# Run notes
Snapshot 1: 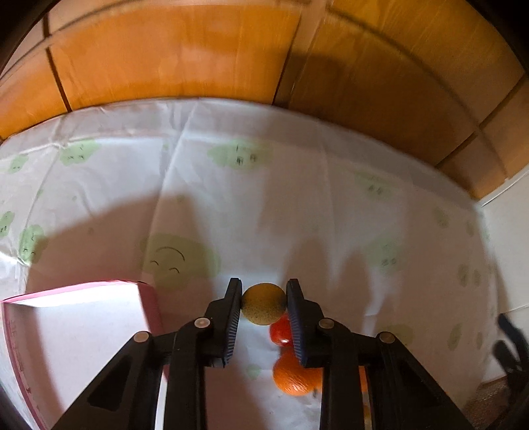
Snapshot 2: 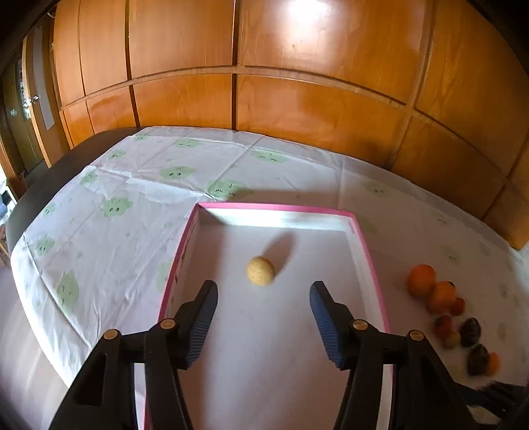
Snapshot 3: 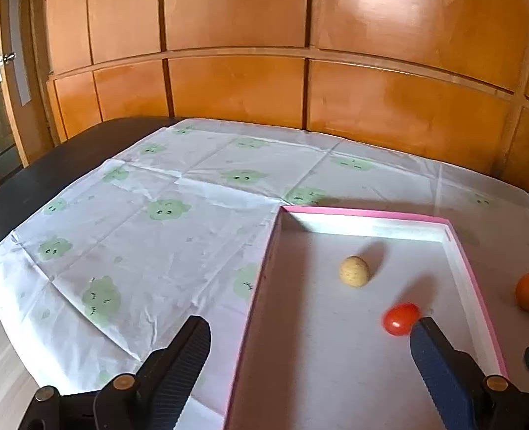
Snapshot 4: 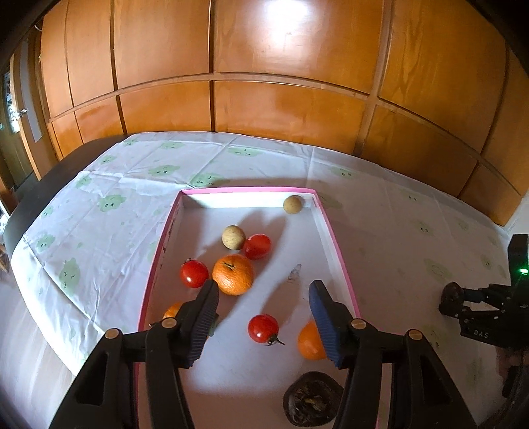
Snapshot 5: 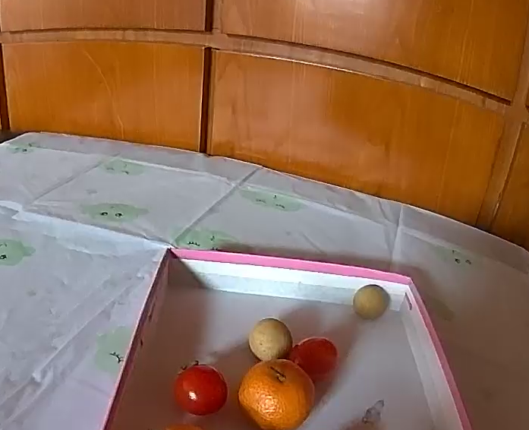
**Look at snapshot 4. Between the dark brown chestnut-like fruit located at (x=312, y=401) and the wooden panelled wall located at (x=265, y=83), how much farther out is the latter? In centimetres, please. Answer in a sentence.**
The distance from the camera to the wooden panelled wall located at (x=265, y=83) exceeds that to the dark brown chestnut-like fruit located at (x=312, y=401) by 27.1 cm.

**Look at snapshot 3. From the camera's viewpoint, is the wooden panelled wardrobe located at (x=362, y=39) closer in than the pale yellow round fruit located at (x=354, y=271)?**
no

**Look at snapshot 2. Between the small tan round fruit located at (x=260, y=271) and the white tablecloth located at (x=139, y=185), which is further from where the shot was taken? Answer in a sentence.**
Of the white tablecloth located at (x=139, y=185) and the small tan round fruit located at (x=260, y=271), the more remote from the camera is the white tablecloth.

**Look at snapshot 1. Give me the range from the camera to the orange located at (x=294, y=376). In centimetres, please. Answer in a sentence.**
The orange located at (x=294, y=376) appears at a camera distance of 10.3 cm.

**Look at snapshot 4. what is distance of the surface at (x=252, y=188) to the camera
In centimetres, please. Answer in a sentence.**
The distance between the lens and the surface at (x=252, y=188) is 26.3 cm.

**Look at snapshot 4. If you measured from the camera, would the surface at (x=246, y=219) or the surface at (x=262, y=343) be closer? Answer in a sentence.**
Of the surface at (x=262, y=343) and the surface at (x=246, y=219), the one nearer the lens is the surface at (x=262, y=343).

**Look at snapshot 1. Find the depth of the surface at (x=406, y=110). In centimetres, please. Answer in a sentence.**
The camera sees the surface at (x=406, y=110) at a depth of 22.2 cm.

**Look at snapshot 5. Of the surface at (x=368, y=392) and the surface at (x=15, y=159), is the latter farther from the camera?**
yes

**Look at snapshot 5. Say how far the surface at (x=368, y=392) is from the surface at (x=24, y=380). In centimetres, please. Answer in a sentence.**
The distance from the surface at (x=368, y=392) to the surface at (x=24, y=380) is 21.0 cm.

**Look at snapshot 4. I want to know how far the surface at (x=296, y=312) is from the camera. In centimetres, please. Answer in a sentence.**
Looking through the camera, the surface at (x=296, y=312) is about 18.3 cm away.

